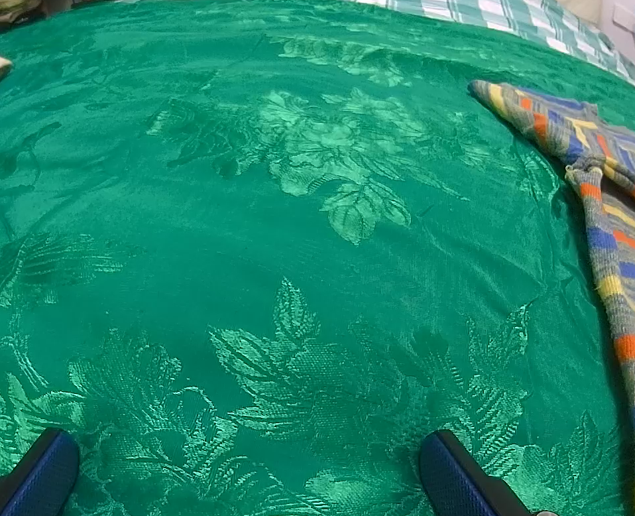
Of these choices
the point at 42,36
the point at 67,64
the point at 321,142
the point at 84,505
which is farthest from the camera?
the point at 42,36

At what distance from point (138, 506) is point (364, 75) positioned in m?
0.310

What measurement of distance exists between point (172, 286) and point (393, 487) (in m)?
0.088

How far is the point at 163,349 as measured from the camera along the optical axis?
0.106 m

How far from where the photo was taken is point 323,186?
17.4 centimetres

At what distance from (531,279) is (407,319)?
0.065m

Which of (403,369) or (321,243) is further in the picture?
(321,243)

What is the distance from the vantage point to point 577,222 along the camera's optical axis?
0.187 meters

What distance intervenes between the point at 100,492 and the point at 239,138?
17.1cm

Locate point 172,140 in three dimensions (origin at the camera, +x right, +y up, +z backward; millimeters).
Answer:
(-72, 62, -194)

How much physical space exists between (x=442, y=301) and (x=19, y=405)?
13.5cm

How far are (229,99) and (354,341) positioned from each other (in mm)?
182

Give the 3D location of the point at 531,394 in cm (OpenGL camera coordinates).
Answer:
(6.8, -3.9, -10.9)

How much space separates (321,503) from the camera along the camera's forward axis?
8.1cm

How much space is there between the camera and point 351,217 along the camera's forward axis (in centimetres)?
16.0

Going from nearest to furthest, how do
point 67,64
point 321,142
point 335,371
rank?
point 335,371 < point 321,142 < point 67,64

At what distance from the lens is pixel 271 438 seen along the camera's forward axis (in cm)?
9.1

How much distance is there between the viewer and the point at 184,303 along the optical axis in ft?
0.390

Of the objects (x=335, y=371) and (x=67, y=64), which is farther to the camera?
(x=67, y=64)

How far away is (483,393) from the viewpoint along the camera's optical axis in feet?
0.354

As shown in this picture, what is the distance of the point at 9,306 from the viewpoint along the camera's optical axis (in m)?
0.109

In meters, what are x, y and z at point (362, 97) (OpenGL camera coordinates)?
(0.033, 0.108, -0.258)
